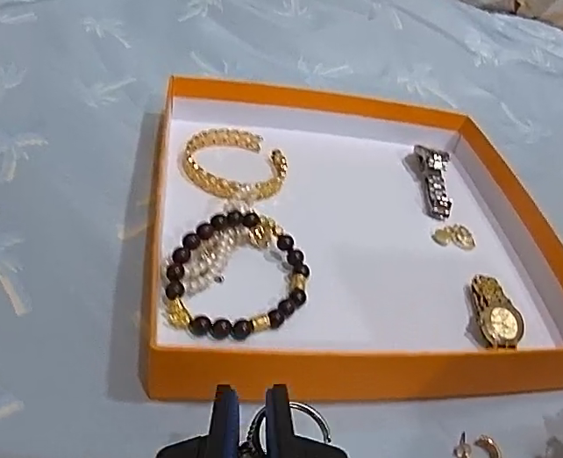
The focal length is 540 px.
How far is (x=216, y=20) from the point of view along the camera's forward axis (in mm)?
434

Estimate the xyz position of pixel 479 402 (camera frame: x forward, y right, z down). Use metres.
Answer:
(0.211, 0.085, 0.072)

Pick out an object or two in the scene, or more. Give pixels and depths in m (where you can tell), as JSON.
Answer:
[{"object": "gold hoop earring", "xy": [476, 455]}, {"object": "silver watch", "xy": [433, 180], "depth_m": 0.328}, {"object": "gold bangle", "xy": [234, 163]}, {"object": "small gold ring", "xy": [454, 237]}, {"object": "silver ring earring", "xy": [305, 418]}, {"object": "beaded bracelet", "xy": [238, 287]}]

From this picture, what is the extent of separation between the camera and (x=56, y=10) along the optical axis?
1.311ft

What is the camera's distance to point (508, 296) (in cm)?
26.9

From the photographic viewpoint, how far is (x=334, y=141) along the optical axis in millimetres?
350

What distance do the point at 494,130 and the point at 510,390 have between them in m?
0.259

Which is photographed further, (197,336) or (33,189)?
(33,189)

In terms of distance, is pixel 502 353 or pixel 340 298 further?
pixel 340 298

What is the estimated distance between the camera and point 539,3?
552mm

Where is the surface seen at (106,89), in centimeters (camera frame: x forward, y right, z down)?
(34.4, -11.7, -9.5)

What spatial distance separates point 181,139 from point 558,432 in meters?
0.259

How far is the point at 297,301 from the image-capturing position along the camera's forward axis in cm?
23.1

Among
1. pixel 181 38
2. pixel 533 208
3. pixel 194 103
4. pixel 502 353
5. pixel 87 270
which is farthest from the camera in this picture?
pixel 181 38

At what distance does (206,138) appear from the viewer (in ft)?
1.028

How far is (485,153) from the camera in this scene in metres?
0.339

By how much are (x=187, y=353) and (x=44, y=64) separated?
277 millimetres

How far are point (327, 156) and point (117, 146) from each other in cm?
12.8
